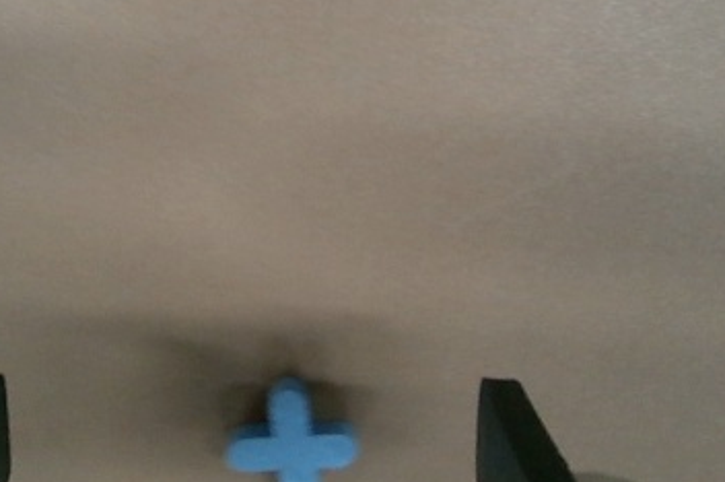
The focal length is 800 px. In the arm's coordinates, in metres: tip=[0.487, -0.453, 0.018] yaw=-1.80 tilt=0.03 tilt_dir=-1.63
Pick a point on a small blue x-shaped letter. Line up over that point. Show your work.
Small blue x-shaped letter: pixel (291, 445)
Going straight down, the gripper lands at: (246, 373)
Error right in the image ≈ 0.011 m
Error up in the image ≈ -0.015 m
Image right, in the arm's axes = (cos(yaw), sin(yaw)) = (cos(-1.80), sin(-1.80)) = (-0.227, -0.974)
Image up, in the arm's axes = (-sin(yaw), cos(yaw)) = (0.974, -0.227)
Move = error right * image right + error up * image up = 0.011 * (-0.227, -0.974) + (-0.015) * (0.974, -0.227) = (-0.017, -0.007) m
New position = tip + move = (0.487, -0.453) + (-0.017, -0.007) = (0.470, -0.460) m
Length of the move = sqrt((-0.017)^2 + (-0.007)^2) = 0.018 m
Already lined up (within 0.02 m)? 0.018 < 0.02, so yes
